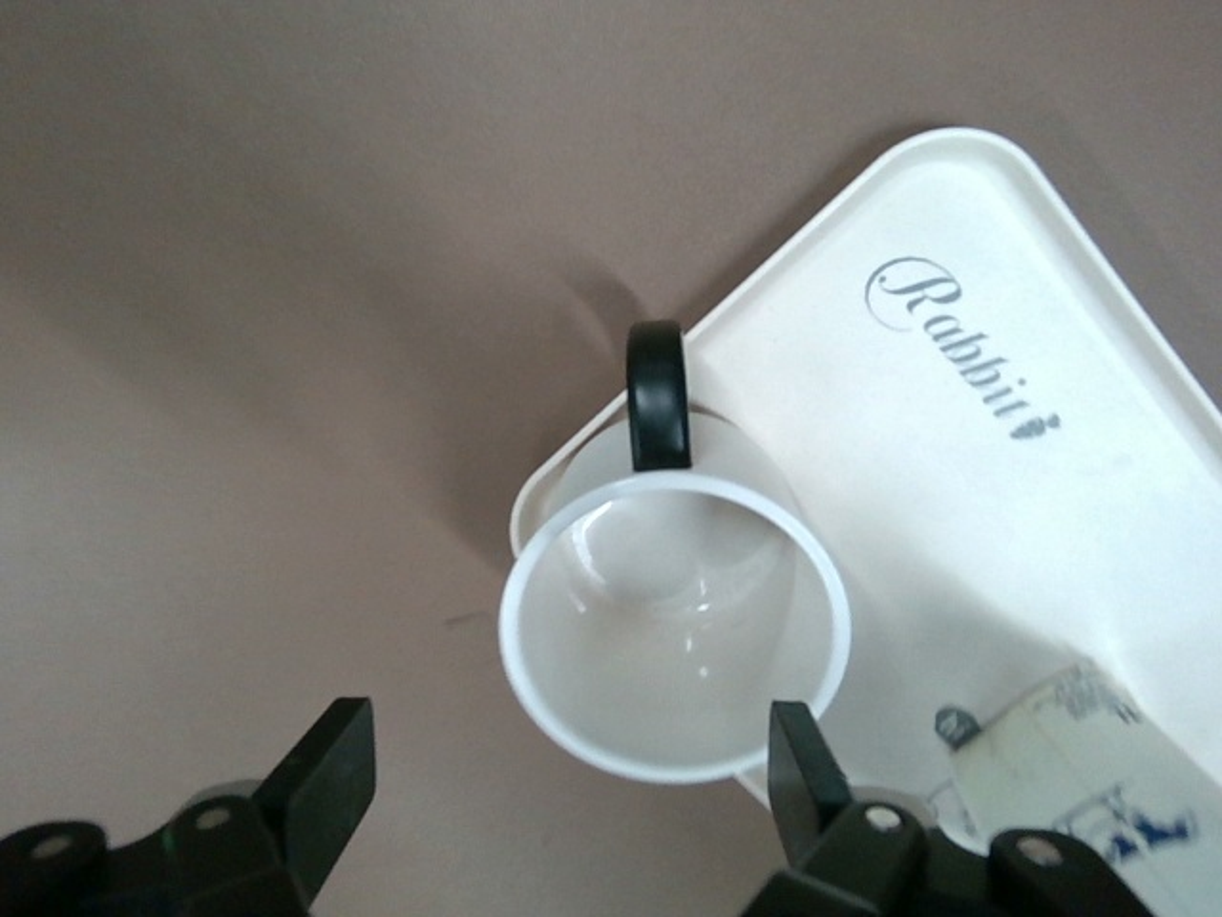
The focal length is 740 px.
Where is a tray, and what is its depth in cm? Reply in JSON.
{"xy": [995, 440], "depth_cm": 26.4}
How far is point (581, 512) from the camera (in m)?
0.186
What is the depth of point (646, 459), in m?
0.193
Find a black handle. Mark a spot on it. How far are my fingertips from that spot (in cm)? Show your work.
Where the fingertips would meet: at (570, 746), depth ≈ 16.4 cm
Black handle: at (655, 342), depth ≈ 19.5 cm
Forward = object depth − fingertip depth = 19.5 − 16.4 = 3.1 cm
Right of the fingertips ≈ 2.1 cm
Down from the fingertips ≈ -9.5 cm
Distance = √(forward² + right² + down²) = √(3.1² + 2.1² + (-9.5)²) = 10.2 cm
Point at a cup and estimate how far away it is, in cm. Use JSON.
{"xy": [673, 602], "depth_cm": 28.5}
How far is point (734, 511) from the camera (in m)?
0.272
